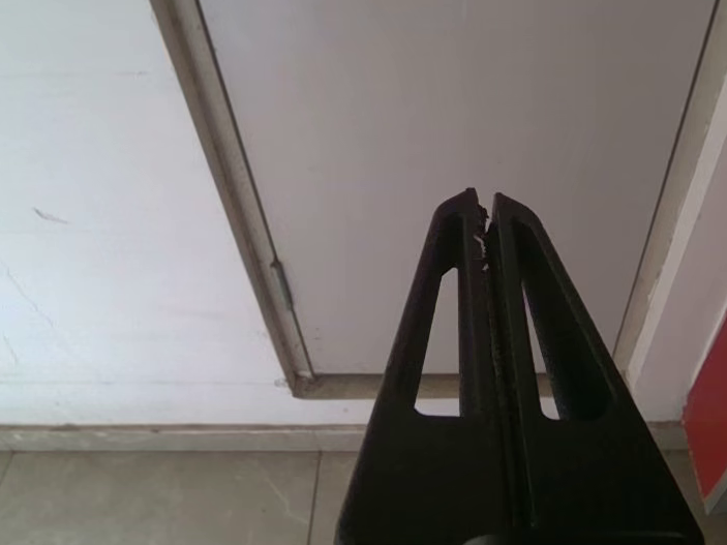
Locate the tiled floor and estimate the distance from the camera (centimeters). Answer "n/a" if you can't see it.

(71,506), 129.2 centimeters

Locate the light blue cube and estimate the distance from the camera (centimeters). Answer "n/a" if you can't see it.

n/a

